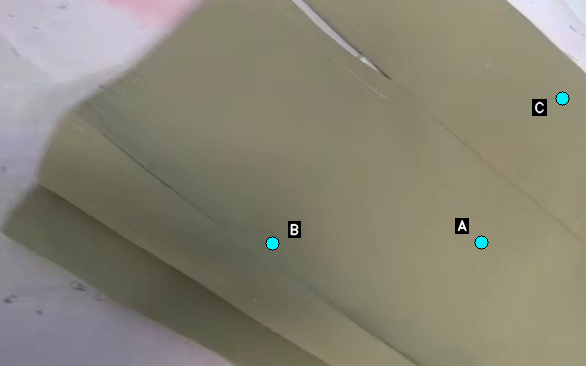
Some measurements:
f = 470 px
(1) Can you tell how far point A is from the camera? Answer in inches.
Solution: 8.4 inches.
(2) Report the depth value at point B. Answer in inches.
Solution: 7.6 inches.
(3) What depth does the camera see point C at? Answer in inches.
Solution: 10.3 inches.
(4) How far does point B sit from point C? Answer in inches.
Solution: 7.6 inches.
